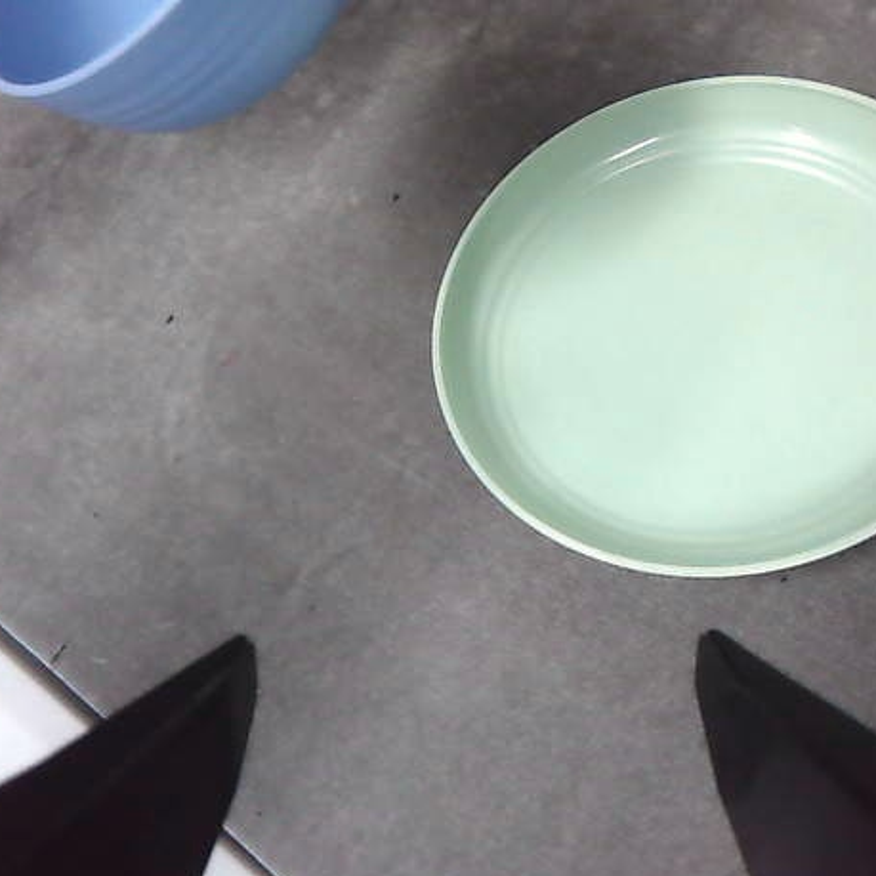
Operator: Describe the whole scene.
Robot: A shallow, light green round dish sits on a mottled grey surface, with part of a blue bowl at the top left. Two dark gripper fingers reach in from the bottom corners. A bit of something white shows past the edge of the surface at the lower left.
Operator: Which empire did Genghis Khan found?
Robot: The Mongol Empire
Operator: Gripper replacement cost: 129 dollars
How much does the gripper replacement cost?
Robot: The gripper replacement costs 129 dollars.
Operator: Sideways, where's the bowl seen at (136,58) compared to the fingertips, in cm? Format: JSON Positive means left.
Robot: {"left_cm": 9.3}
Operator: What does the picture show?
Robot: It shows an empty pale green dish and part of a blue bowl on a grey surface, seen from above a gripper's two black fingers.
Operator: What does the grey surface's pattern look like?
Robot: It has a mottled, cloudy pattern with lighter and darker patches.
